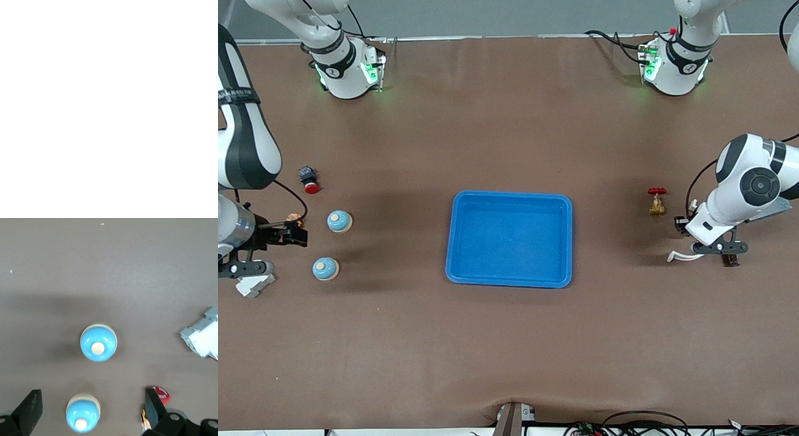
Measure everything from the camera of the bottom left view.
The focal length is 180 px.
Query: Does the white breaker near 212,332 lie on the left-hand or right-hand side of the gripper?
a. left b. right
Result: b
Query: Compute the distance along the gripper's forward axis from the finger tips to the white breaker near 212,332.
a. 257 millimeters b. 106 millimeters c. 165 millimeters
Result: b
